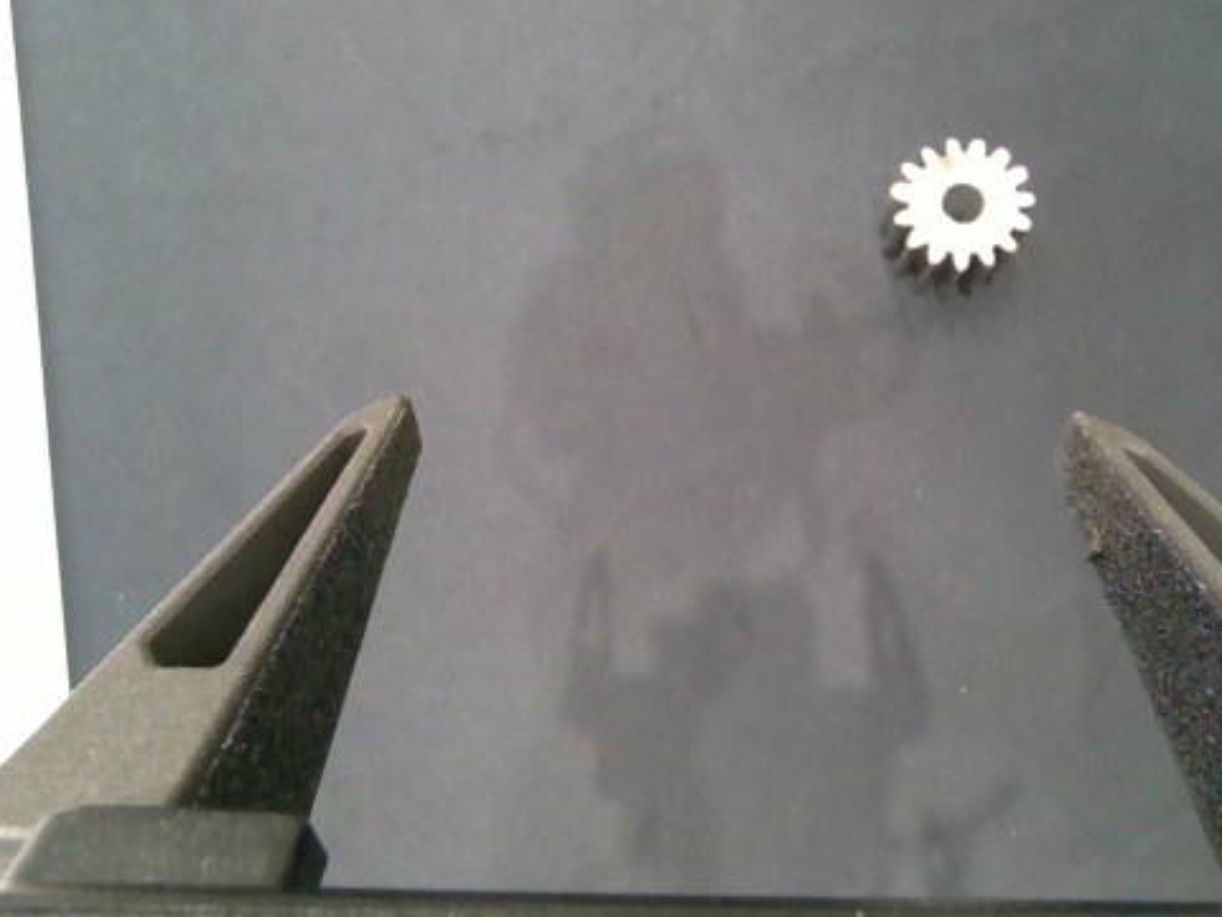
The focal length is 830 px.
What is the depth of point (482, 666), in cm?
32.6
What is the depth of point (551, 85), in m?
0.35
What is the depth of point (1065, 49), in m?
0.34
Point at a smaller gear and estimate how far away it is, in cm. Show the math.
Position in the image: (955, 225)
Edge pixels: (946, 281), (974, 142)
Size in the image = √((974 - 946)² + (281 - 142)²) = 142 px
Actual size ≈ 5.2 cm
Depth = focal length · actual size / size in the image = 830 · 5.2 / 142 = 30.4 cm
